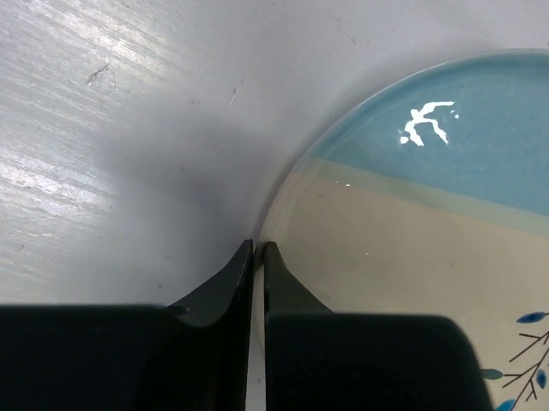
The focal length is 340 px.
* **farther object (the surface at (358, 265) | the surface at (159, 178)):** The surface at (358, 265).
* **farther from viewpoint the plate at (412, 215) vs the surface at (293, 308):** The plate at (412, 215).
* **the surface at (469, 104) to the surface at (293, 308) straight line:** 12.6 cm.
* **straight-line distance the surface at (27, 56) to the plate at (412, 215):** 15.9 cm.
